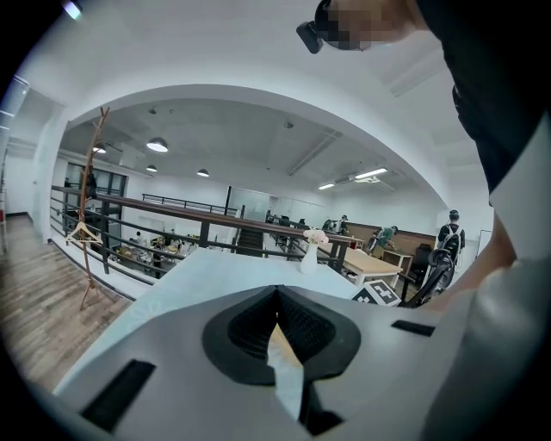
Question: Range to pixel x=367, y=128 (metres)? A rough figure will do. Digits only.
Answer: 1.1

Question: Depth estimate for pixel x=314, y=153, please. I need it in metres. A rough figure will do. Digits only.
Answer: 4.0

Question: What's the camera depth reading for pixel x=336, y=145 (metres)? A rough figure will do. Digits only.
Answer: 3.3

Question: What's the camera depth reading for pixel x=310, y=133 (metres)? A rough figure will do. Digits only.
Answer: 3.2

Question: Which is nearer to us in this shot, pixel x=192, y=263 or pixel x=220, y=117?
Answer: pixel x=192, y=263

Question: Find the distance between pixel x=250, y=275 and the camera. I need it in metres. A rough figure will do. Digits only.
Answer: 0.6

